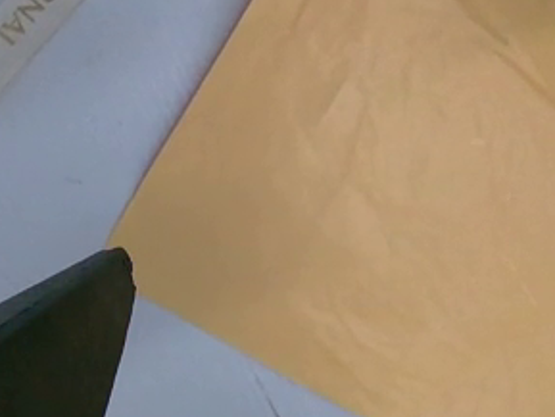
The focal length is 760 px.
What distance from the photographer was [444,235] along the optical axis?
36.0 cm

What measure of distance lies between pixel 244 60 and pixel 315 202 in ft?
0.238

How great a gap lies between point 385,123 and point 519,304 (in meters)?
0.116

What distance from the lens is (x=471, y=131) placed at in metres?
0.351

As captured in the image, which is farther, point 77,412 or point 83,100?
point 83,100

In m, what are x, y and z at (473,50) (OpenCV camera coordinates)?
(0.092, -0.074, 0.344)

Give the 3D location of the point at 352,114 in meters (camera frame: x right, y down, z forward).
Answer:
(0.035, -0.043, 0.345)

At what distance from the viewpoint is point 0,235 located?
352mm

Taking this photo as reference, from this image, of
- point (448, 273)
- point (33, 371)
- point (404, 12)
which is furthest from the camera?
point (448, 273)

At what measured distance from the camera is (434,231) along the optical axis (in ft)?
1.178

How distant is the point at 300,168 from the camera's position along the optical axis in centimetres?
35.0

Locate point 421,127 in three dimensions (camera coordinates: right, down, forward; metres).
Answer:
(0.068, -0.038, 0.349)

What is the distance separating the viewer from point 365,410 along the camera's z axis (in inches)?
14.81

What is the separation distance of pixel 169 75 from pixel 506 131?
0.160 metres

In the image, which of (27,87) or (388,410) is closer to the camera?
(27,87)

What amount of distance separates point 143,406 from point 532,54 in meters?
0.251

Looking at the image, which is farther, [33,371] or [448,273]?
[448,273]

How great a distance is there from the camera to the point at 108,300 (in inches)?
5.56

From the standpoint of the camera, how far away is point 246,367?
37.0 centimetres

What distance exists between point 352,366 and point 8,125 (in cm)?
19.3

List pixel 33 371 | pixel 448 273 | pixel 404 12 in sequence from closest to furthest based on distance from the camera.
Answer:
pixel 33 371 < pixel 404 12 < pixel 448 273

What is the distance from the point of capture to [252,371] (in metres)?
0.370

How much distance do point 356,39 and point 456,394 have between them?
0.184 m
